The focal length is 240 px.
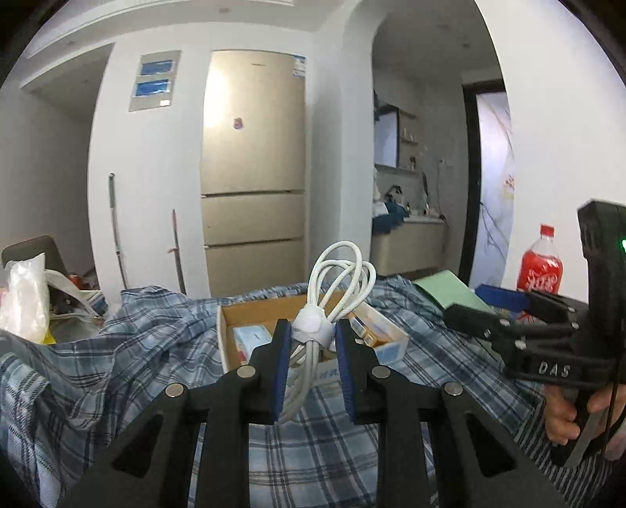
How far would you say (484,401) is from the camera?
203mm

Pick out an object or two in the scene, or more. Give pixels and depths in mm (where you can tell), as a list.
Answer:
- open cardboard box [231,313]: 384 mm
- coiled white cable [314,324]
- plaid shirt [117,351]: 220 mm

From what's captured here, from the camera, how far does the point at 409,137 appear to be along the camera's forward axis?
6.288ft

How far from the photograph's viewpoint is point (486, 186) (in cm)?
155.2

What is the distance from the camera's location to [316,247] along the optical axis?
5.780 feet

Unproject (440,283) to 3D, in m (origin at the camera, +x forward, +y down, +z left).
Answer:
(0.191, 0.017, -0.112)

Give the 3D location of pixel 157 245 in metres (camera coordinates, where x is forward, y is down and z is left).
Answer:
(1.400, -0.122, 1.066)

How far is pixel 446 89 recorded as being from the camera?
1.594 metres

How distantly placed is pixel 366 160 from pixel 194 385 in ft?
4.835

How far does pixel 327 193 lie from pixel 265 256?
629 mm

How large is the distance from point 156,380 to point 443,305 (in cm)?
32.9

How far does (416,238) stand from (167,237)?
5.834 feet

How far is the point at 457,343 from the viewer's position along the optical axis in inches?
13.05

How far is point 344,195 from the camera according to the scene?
138.9cm

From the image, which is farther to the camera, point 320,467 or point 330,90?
point 330,90

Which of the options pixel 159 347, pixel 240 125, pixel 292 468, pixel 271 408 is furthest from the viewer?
pixel 240 125

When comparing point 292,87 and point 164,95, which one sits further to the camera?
point 164,95

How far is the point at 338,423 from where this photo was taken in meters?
0.210
